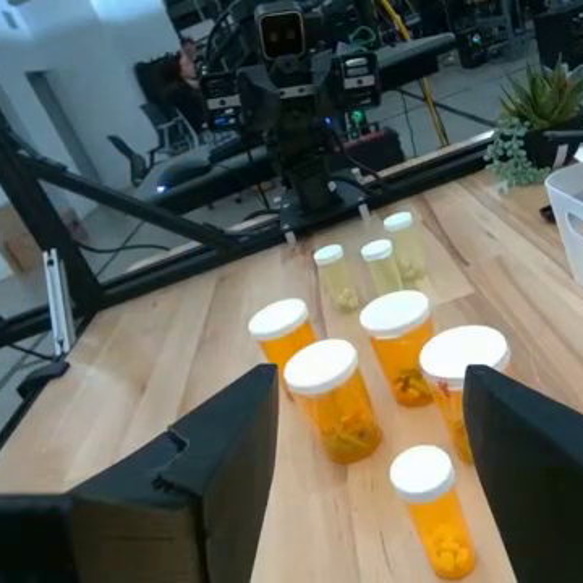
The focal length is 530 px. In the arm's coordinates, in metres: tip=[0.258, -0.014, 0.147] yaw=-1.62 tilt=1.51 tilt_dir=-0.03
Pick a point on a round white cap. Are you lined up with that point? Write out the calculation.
Round white cap: pixel (279, 318)
Spot straight below the gripper: below the picture
Offset right in the picture ≈ -0.082 m
Offset up in the picture ≈ 0.252 m
Picture right, in the arm's axes = (cos(yaw), sin(yaw)) = (cos(-1.62), sin(-1.62)) = (-0.049, -0.999)
Picture up, in the arm's axes = (-sin(yaw), cos(yaw)) = (0.999, -0.049)
Move = offset right × picture right + offset up × picture up = -0.082 × (-0.049, -0.999) + 0.252 × (0.999, -0.049) = (0.256, 0.070) m
New position = tip + move = (0.258, -0.014) + (0.256, 0.070) = (0.514, 0.056) m
Length of the move = √(0.256² + 0.070²) = 0.265 m
Lined up (within 0.02 m)? 0.265 ≥ 0.02, so no
